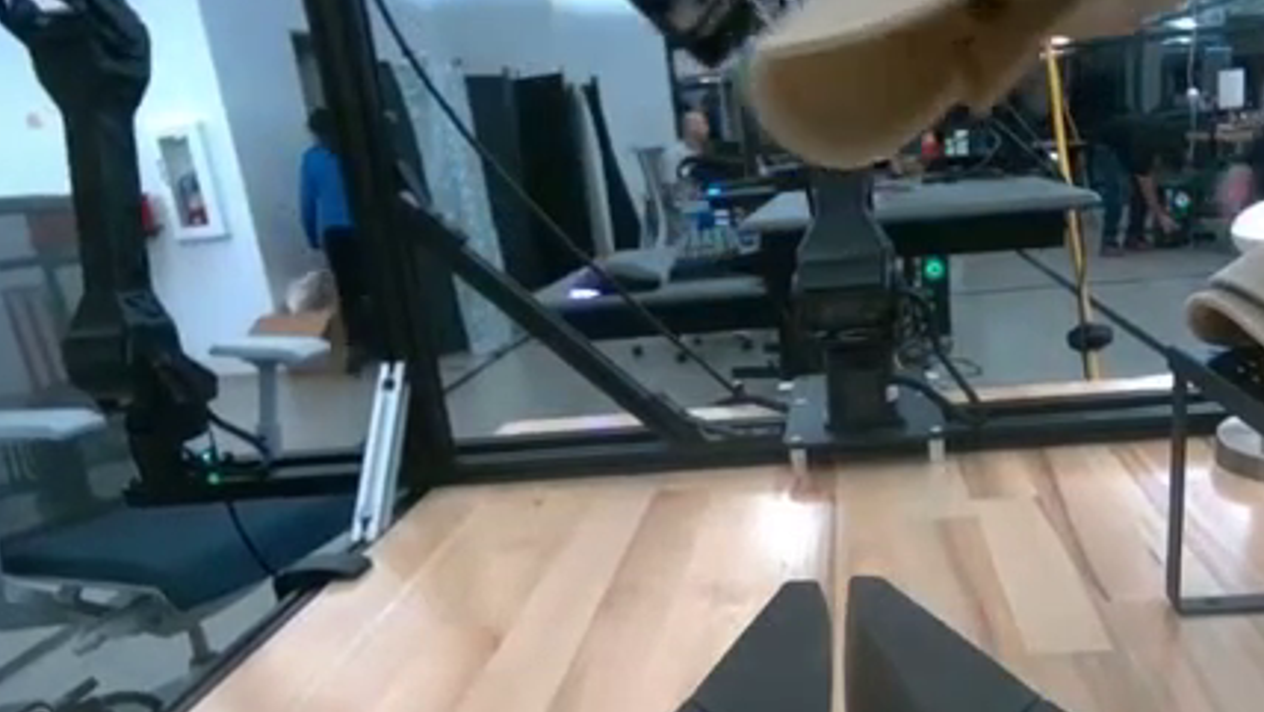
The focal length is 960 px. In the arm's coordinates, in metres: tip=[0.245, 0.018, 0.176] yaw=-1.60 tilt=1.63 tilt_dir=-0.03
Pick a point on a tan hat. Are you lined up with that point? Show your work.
Tan hat: at (911, 36)
Going straight down, the gripper lands: below the image
Gap right in the image ≈ 0.046 m
Gap up in the image ≈ 0.214 m
Image right, in the arm's axes = (cos(yaw), sin(yaw)) = (cos(-1.60), sin(-1.60)) = (-0.029, -1.000)
Image up, in the arm's axes = (-sin(yaw), cos(yaw)) = (1.000, -0.029)
Move = gap right × image right + gap up × image up = 0.046 × (-0.029, -1.000) + 0.214 × (1.000, -0.029) = (0.213, -0.052) m
New position = tip + move = (0.245, 0.018) + (0.213, -0.052) = (0.458, -0.034) m
Distance to move = √(0.213² + (-0.052)²) = 0.219 m
Lined up (within 0.02 m)? 0.219 ≥ 0.02, so no
